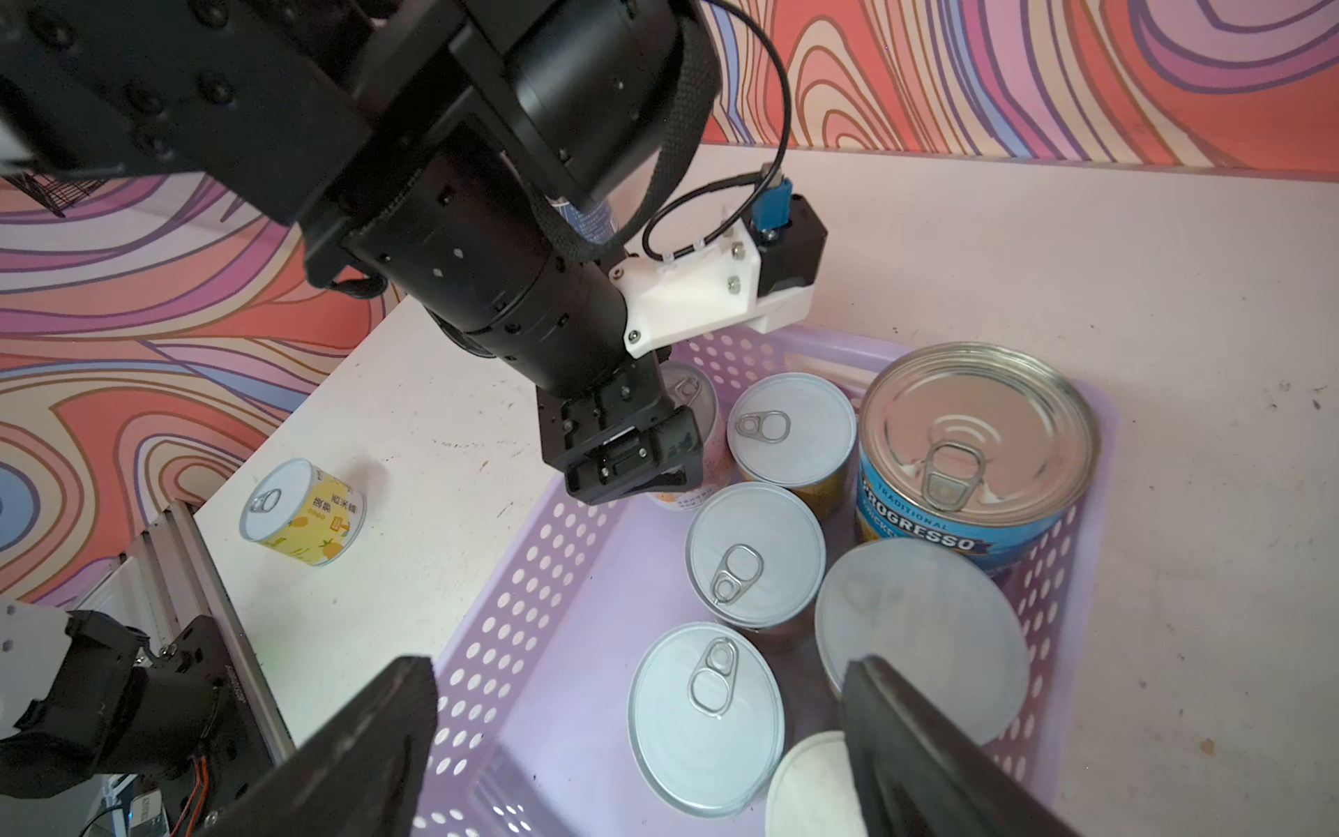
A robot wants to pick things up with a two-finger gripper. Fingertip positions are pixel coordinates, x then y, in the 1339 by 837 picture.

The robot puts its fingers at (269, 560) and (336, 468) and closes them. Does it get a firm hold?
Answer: Yes

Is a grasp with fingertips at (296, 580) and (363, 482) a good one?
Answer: No

